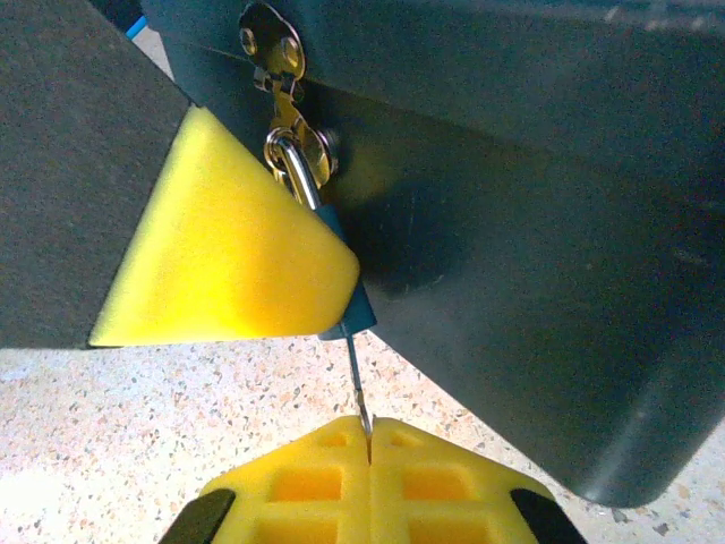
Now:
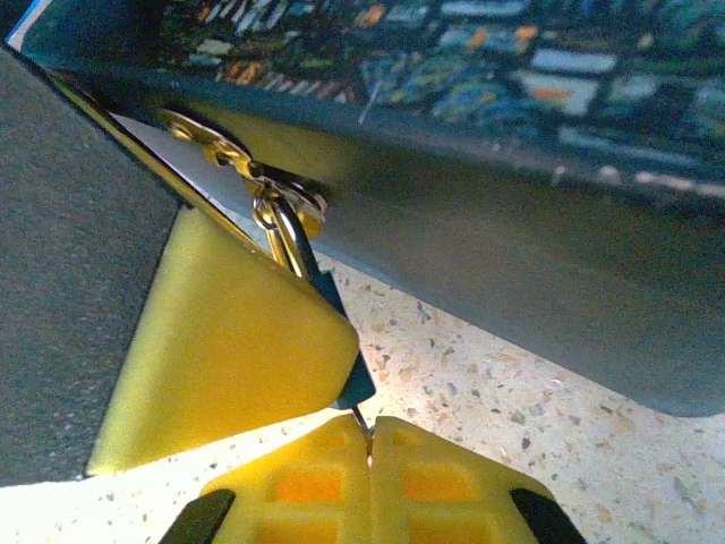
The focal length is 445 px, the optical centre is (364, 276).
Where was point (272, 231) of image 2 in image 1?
moved
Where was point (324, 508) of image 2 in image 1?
on the gripper
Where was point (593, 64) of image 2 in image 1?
out of view
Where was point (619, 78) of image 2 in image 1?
out of view
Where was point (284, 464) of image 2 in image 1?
on the gripper
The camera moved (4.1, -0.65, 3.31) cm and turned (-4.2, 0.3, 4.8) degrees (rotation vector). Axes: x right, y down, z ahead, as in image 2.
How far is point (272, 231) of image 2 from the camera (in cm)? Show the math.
Same point in image 1: it moved, so can't triangulate
Depth ≈ 8.6 cm
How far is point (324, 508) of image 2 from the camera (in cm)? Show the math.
Same point in image 1: it moves with the camera, so can't triangulate
Depth ≈ 5.9 cm
